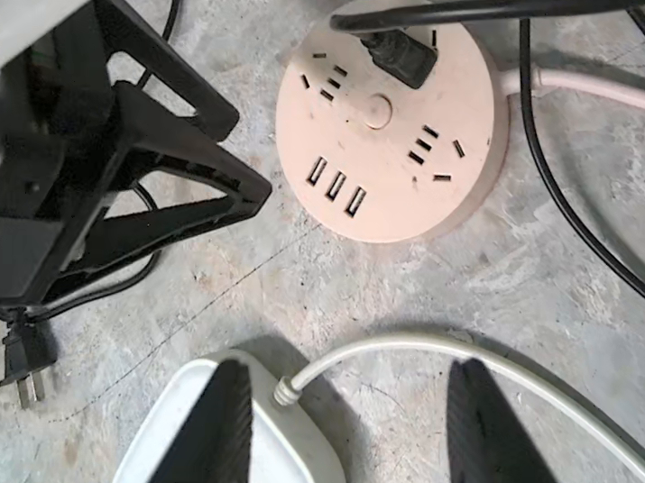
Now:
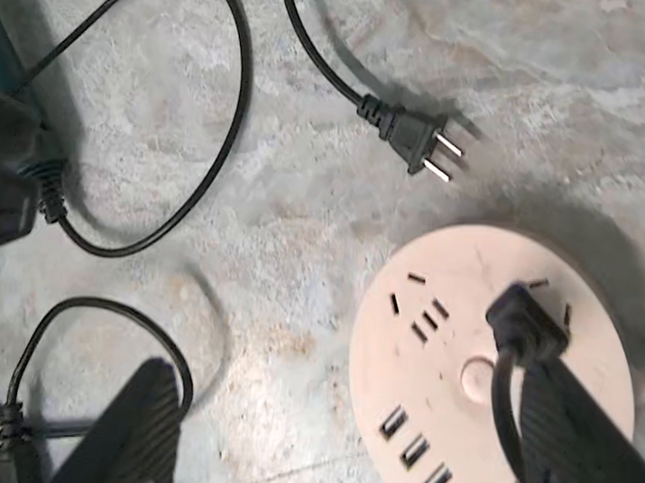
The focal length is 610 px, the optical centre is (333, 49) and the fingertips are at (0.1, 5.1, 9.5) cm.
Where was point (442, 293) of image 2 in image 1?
[339, 58]
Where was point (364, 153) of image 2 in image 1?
out of view
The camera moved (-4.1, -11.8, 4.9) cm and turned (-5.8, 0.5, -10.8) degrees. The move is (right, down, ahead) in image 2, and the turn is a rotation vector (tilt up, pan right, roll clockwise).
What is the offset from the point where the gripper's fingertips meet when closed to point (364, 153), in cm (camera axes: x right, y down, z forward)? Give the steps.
Same point in image 1: out of view, so can't triangulate
Depth by eye ≈ 30.2 cm
Right of the camera ≈ 1.5 cm
Down from the camera ≈ 4.8 cm
Offset = (right, down, depth) - fingertips = (1.5, 4.8, 30.2) - (0.1, 5.1, 9.5) = (1.4, -0.3, 20.7) cm
Between the fingers? no
